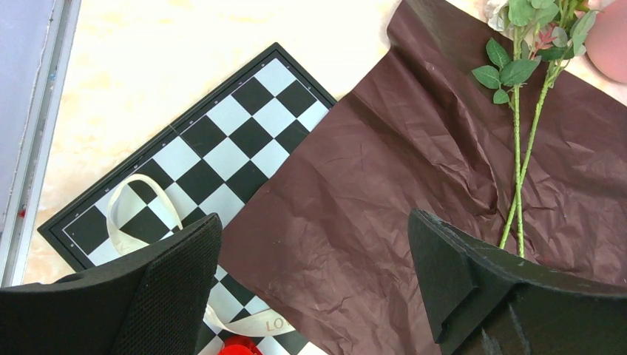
- sideways offset of the cream woven ribbon at [262, 325] from fingertips: left: 2 inches
- the cream woven ribbon at [262, 325] z-depth: 12 inches
